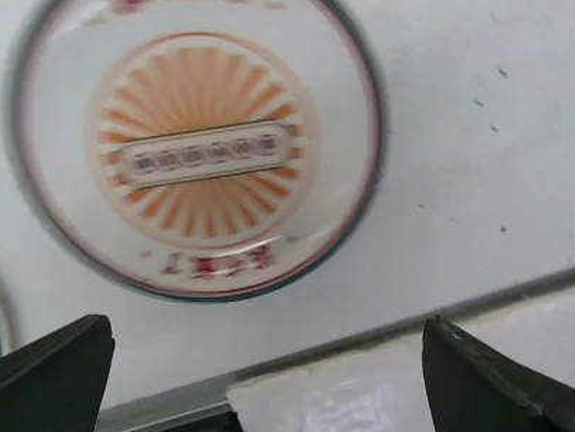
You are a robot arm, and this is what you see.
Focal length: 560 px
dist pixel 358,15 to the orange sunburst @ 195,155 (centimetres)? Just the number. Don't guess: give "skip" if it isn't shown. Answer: 10.6
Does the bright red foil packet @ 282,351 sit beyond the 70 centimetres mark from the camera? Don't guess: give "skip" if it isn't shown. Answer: skip
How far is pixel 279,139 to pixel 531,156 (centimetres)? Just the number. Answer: 14.0
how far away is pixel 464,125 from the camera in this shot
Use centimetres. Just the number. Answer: 30.3
